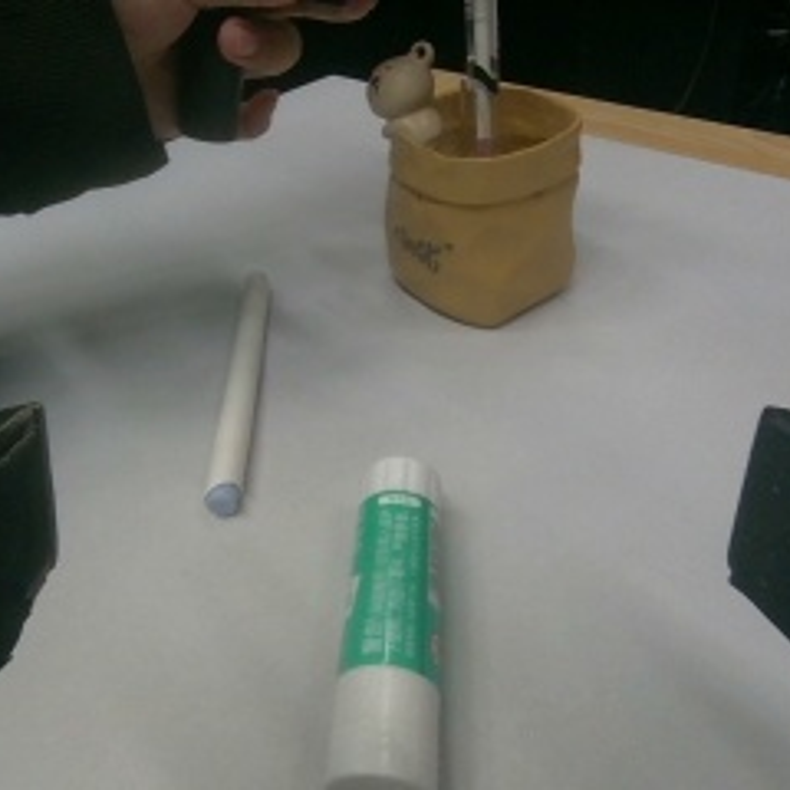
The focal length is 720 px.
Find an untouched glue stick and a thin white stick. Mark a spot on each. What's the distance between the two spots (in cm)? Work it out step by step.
Untouched glue stick: at (383, 738), depth ≈ 15.7 cm
Thin white stick: at (248, 343), depth ≈ 30.9 cm
Gap across the image ≈ 10.7 cm
Depth gap = 30.9 - 15.7 = 15.2 cm
Straight-line distance = √(gap across the image² + depth gap²) = √(10.7² + 15.2²) = 18.6 cm
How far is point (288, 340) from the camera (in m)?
0.323
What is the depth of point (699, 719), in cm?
17.3
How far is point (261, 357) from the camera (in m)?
0.308
